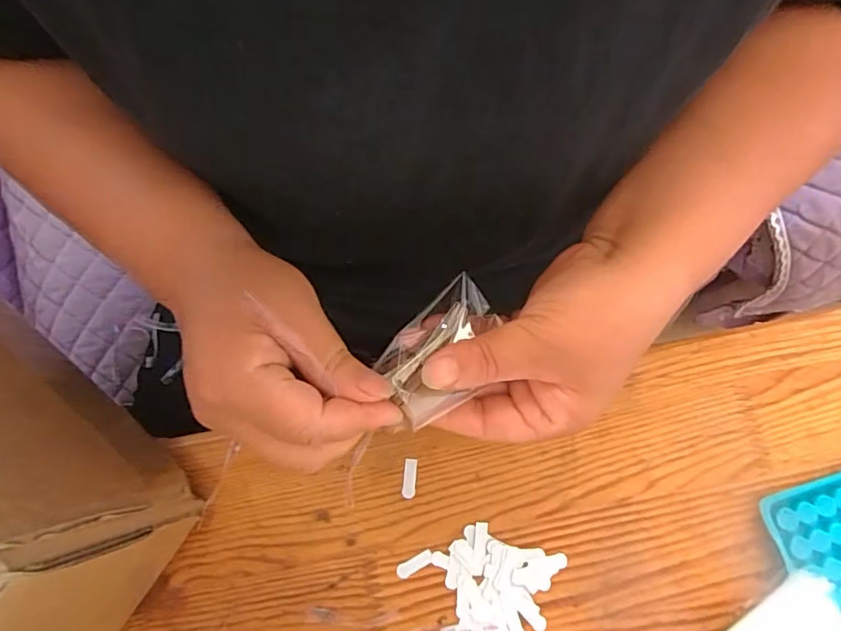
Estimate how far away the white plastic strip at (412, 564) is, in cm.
30.1
